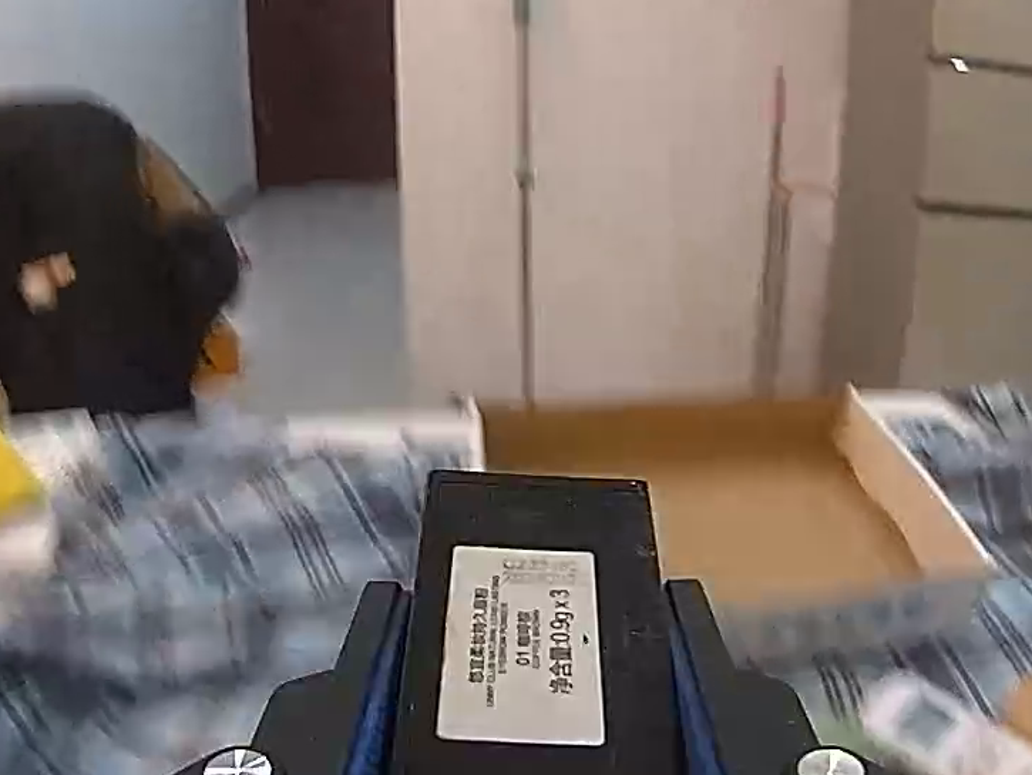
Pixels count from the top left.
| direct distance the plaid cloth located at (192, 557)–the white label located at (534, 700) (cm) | 34.3 |
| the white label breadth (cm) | 1.9 |
